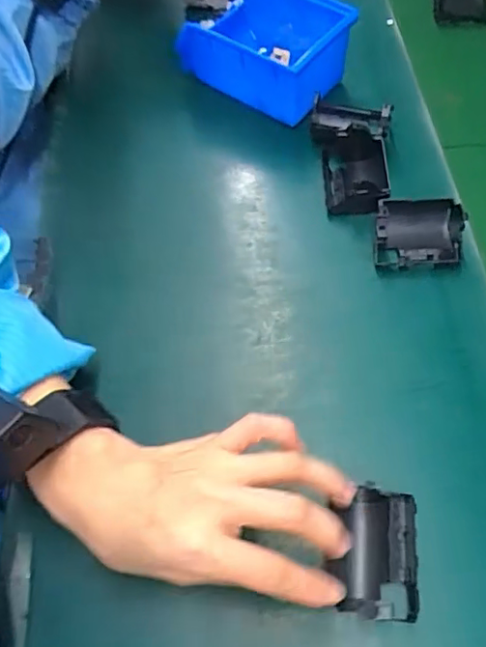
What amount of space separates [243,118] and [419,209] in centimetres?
20.7

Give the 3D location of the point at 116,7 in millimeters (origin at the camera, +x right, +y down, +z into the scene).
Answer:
(-137, -356, 654)

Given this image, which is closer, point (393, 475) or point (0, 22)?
point (393, 475)

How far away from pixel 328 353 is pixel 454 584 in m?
0.174

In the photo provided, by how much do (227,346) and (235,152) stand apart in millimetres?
216

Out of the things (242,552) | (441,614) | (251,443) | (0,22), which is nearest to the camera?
(242,552)

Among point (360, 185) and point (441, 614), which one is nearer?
point (441, 614)

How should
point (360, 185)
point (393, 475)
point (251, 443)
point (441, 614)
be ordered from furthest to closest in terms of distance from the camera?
point (360, 185), point (393, 475), point (441, 614), point (251, 443)

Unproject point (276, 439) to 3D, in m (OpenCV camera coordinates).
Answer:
(0.020, 0.062, 0.304)

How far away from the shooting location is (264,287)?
0.453 metres

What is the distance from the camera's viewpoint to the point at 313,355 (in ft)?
1.374

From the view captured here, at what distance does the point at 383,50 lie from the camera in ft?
1.976

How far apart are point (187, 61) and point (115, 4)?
15.2 cm

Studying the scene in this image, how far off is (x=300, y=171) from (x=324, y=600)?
35.5 cm

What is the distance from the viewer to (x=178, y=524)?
273mm

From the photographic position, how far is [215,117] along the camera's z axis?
56.4cm

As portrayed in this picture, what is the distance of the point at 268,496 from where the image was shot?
280 millimetres

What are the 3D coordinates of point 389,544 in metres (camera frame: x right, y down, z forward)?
(0.092, 0.135, 0.342)

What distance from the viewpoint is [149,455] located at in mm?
318

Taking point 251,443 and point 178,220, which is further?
point 178,220

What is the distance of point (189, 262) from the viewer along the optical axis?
1.541 ft

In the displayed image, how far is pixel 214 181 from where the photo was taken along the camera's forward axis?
51.3 cm

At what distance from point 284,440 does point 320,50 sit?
1.168 feet
